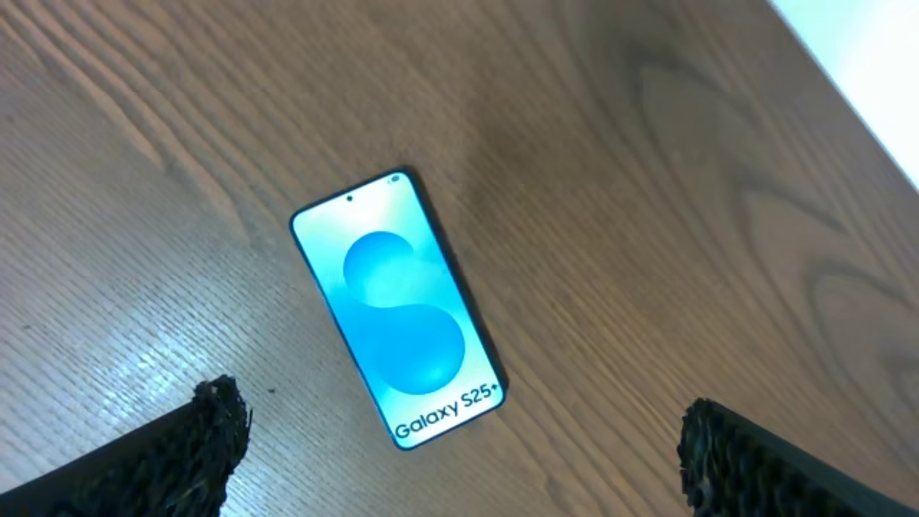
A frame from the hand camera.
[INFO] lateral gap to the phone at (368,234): 5.4 centimetres to the left
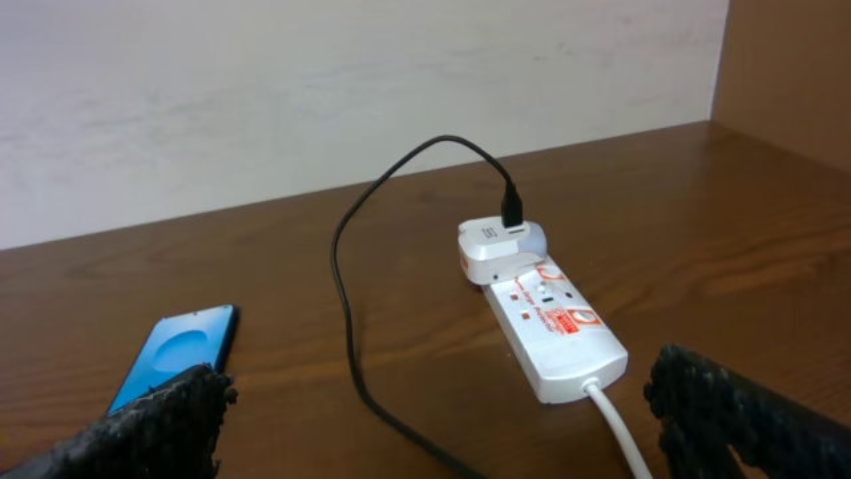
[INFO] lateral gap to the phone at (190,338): 19.7 centimetres to the left
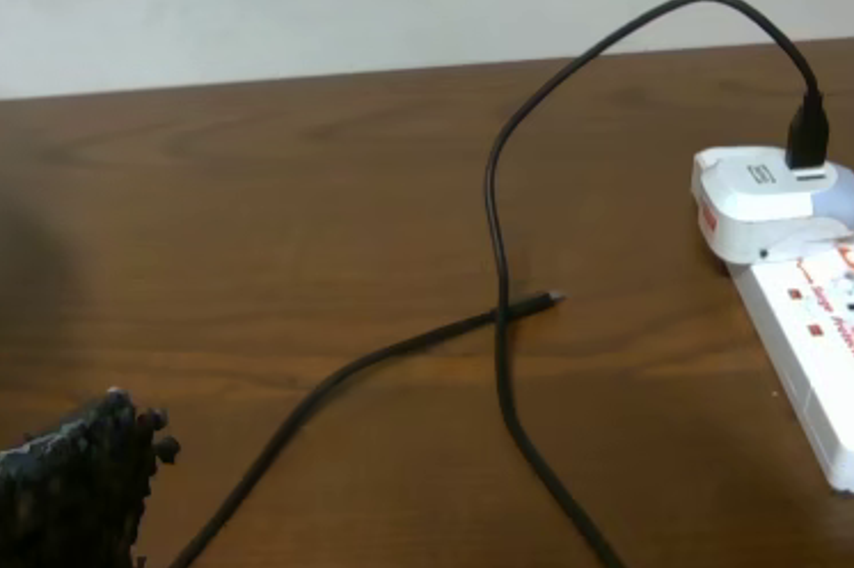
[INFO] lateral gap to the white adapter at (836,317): 13.8 centimetres to the right
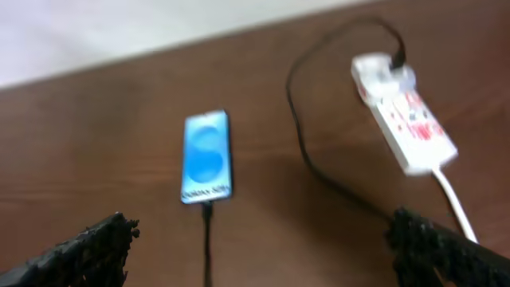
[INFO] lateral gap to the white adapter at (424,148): 20.9 centimetres to the right
